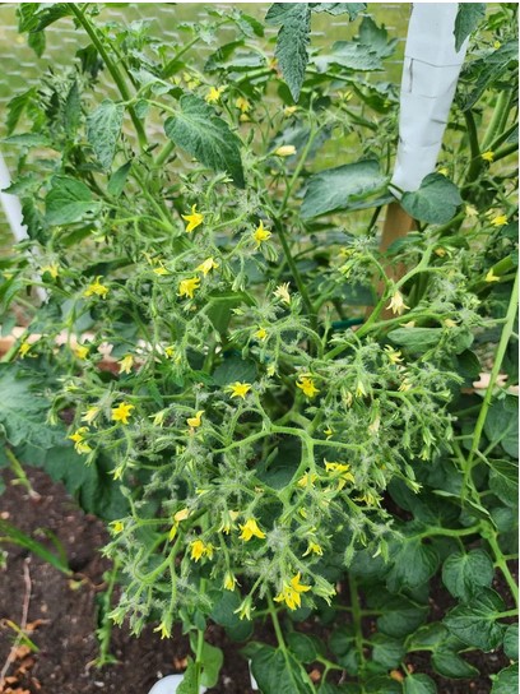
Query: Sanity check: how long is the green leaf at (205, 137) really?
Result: 7.6 cm
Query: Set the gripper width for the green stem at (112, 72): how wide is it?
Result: 0.7 cm
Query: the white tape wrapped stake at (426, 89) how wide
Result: 4.0 cm
